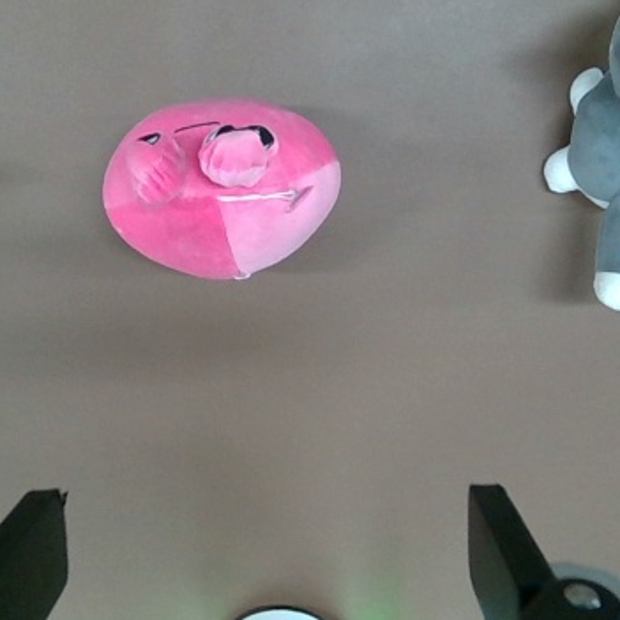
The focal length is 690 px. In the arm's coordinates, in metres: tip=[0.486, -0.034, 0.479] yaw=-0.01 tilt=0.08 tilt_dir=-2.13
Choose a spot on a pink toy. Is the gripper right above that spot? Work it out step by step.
Pink toy: pixel (221, 186)
Going straight down, the gripper lands at: (316, 231)
Gap right in the picture ≈ -0.063 m
Gap up in the picture ≈ 0.044 m
Picture right, in the arm's axes = (cos(yaw), sin(yaw)) = (cos(-0.01), sin(-0.01)) = (1.000, -0.010)
Picture up, in the arm's axes = (-sin(yaw), cos(yaw)) = (0.010, 1.000)
Move = gap right × picture right + gap up × picture up = -0.063 × (1.000, -0.010) + 0.044 × (0.010, 1.000) = (-0.063, 0.045) m
Target = tip + move = (0.486, -0.034) + (-0.063, 0.045) = (0.423, 0.011) m
Length of the move = √((-0.063)² + 0.045²) = 0.077 m
Lined up (within 0.02 m)? 0.077 ≥ 0.02, so no
